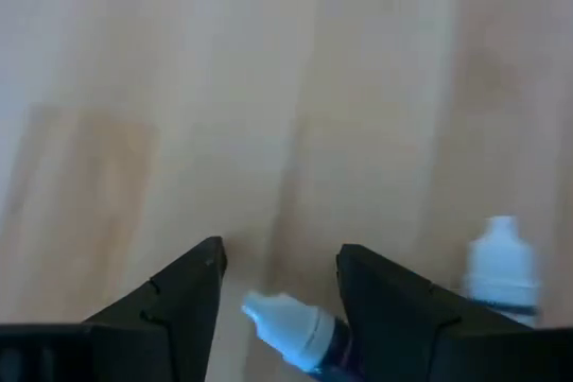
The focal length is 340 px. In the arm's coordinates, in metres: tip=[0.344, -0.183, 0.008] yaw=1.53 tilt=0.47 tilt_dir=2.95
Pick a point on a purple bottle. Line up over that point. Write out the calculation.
Purple bottle: pixel (299, 329)
Where the gripper would land: (277, 254)
Offset right in the image ~ 0.004 m
Offset up in the image ~ -0.021 m
Image right, in the arm's axes = (cos(yaw), sin(yaw)) = (cos(1.53), sin(1.53)) = (0.041, 0.999)
Image up, in the arm's axes = (-sin(yaw), cos(yaw)) = (-0.999, 0.041)
Move = offset right * image right + offset up * image up = 0.004 * (0.041, 0.999) + (-0.021) * (-0.999, 0.041) = (0.021, 0.003) m
Goal = tip + move = (0.344, -0.183) + (0.021, 0.003) = (0.365, -0.180) m
Distance to move = sqrt(0.021**2 + 0.003**2) = 0.021 m
Lined up before the move (within 0.02 m)? 0.021 >= 0.02, so no
